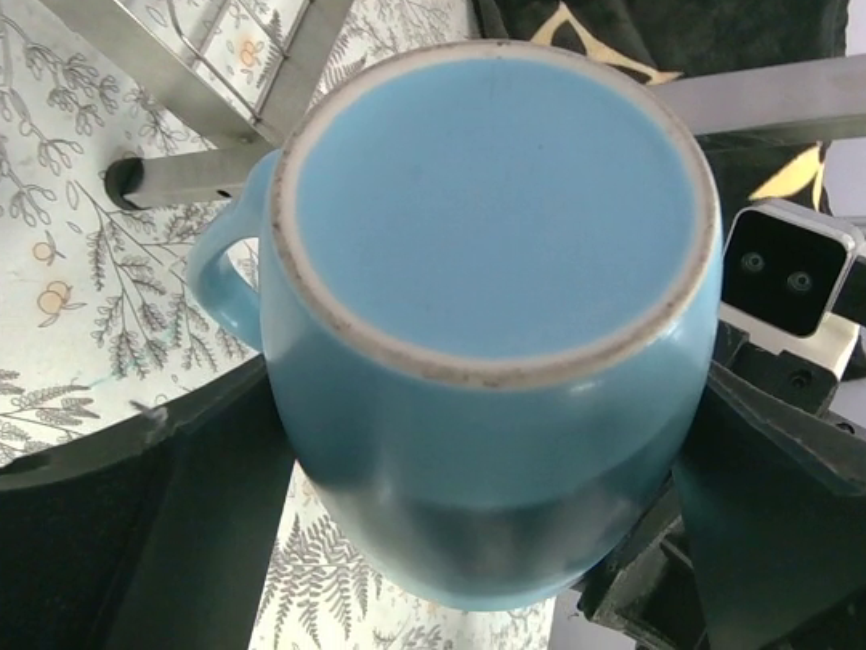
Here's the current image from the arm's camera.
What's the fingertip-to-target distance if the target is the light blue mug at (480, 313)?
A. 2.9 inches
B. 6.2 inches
A
